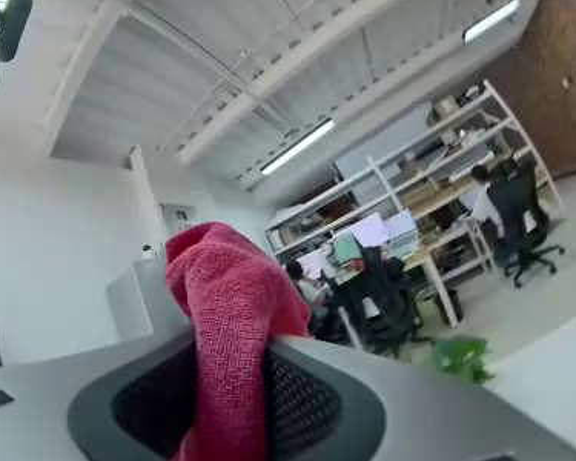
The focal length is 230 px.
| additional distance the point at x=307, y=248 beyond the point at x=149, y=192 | 1.99 m |
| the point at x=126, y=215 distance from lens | 1.80 m |
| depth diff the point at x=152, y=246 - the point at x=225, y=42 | 0.38 m |
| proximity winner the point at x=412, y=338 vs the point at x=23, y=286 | the point at x=23, y=286 |
